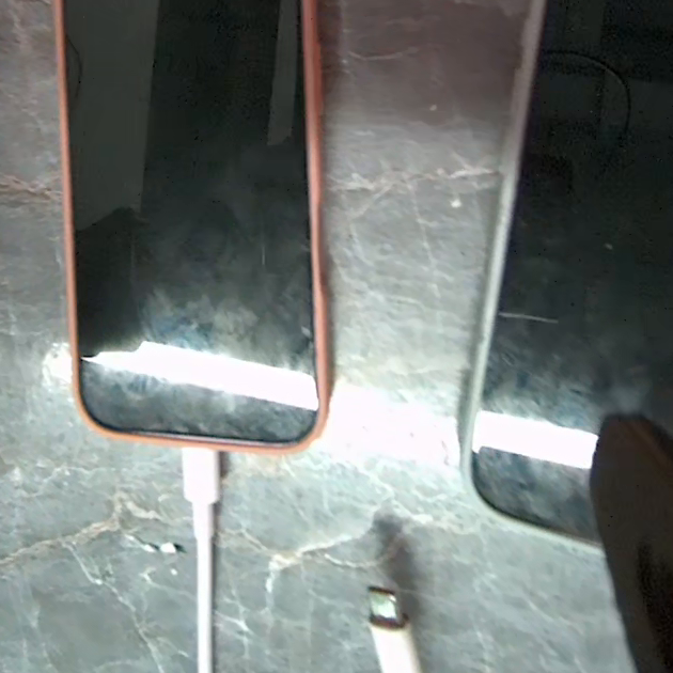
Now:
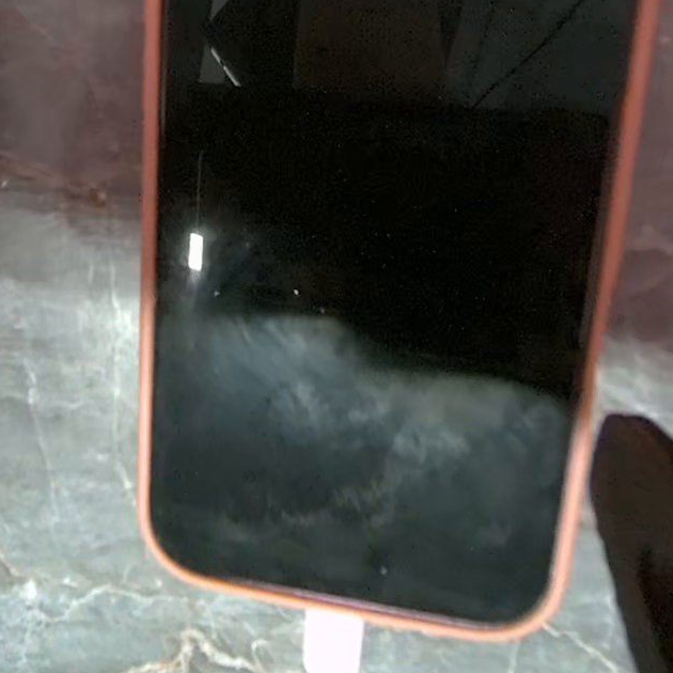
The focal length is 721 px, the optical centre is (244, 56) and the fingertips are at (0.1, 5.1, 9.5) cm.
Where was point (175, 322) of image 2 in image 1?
[88, 262]
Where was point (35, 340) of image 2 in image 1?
[14, 291]
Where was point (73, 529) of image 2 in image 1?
[41, 423]
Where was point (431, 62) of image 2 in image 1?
[231, 88]
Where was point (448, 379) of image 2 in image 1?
[238, 274]
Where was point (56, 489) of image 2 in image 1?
[29, 395]
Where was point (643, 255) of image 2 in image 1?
[356, 192]
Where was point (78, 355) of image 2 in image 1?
[39, 298]
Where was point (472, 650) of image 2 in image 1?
[297, 484]
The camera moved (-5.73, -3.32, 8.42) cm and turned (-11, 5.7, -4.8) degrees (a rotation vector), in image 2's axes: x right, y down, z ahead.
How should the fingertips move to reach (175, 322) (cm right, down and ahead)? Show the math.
Same point in image 1: (88, 262)
Lens distortion: small
Corrected for the turn = (88, 262) rotated by (11, -5.7, 4.8) degrees = (7, 106)
Parallax in y = 106 - 322 = -216 px
Pixels from centre = 106 - 56 = 50 px
Depth = (focal length · move down - pixels from centre · move ahead) / parallax = (721 · (-3.32) - 50 · 8.42) / (-216) = (-2393.72 - 421) / (-216) = -2814.72 / (-216) = 13.0 cm
Right of the camera ≈ -1.2 cm
Down from the camera ≈ 4.5 cm
Offset = (right, down, depth) - fingertips = (-1.2, 4.5, 13.0) - (0.1, 5.1, 9.5) = (-1.3, -0.6, 3.5) cm
Would closing now pinch that exact spot? no
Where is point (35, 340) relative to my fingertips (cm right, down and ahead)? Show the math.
Same point in image 1: (14, 291)
Lens distortion: small
Corrected for the turn = (14, 291) rotated by (11, -5.7, 4.8) degrees = (-70, 129)
Parallax in y = 129 - 340 = -211 px
Pixels from centre = 129 - 56 = 73 px
Depth = (focal length · move down - pixels from centre · move ahead) / parallax = (721 · (-3.32) - 73 · 8.42) / (-211) = (-2393.72 - 614.66) / (-211) = -3008.38 / (-211) = 14.3 cm
Right of the camera ≈ -4.1 cm
Down from the camera ≈ 5.2 cm
Offset = (right, down, depth) - fingertips = (-4.1, 5.2, 14.3) - (0.1, 5.1, 9.5) = (-4.2, 0.1, 4.8) cm
Would closing now pinch that exact spot? no
